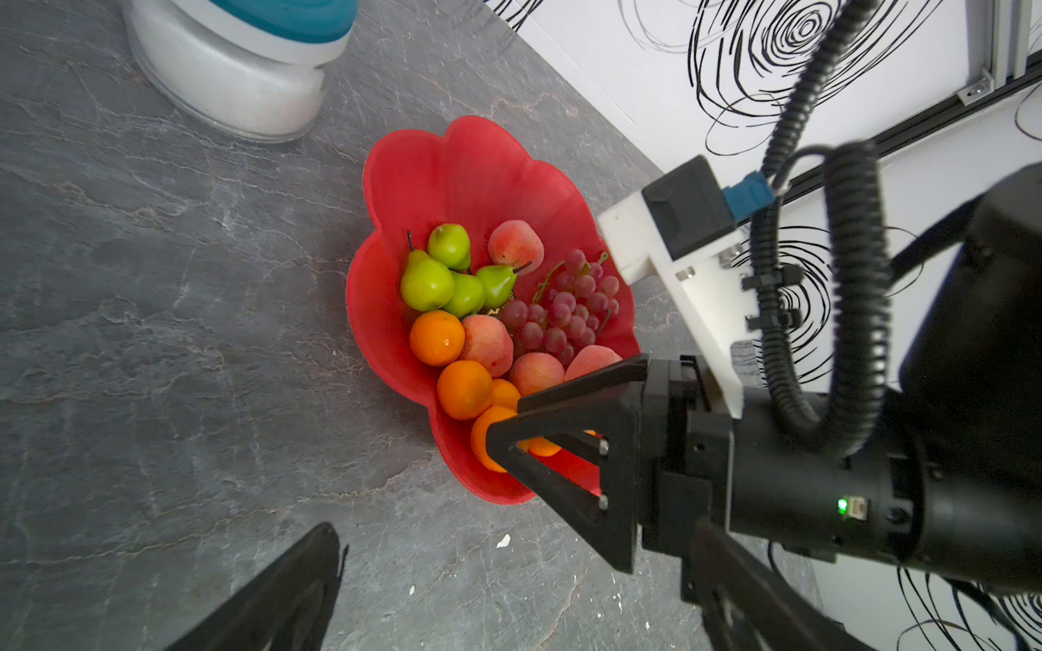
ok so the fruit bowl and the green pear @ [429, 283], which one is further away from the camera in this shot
fruit bowl
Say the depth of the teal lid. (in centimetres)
15.9
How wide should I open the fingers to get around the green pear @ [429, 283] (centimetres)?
3.0
